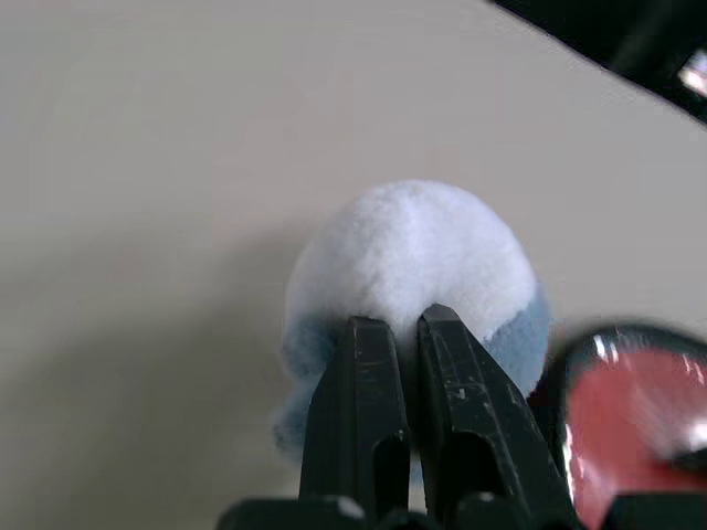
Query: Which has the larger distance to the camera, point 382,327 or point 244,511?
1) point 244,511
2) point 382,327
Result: 2
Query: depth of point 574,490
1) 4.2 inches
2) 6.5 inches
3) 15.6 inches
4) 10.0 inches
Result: 2
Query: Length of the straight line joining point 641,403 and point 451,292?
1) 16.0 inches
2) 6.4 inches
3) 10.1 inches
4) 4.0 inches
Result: 2
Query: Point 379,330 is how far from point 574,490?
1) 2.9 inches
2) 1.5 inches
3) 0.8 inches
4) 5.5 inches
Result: 4
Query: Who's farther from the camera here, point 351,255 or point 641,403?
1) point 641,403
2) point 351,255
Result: 1
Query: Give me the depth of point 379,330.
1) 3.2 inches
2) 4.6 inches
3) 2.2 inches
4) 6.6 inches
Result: 1
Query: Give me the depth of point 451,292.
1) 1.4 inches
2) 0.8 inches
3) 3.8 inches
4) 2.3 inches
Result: 3
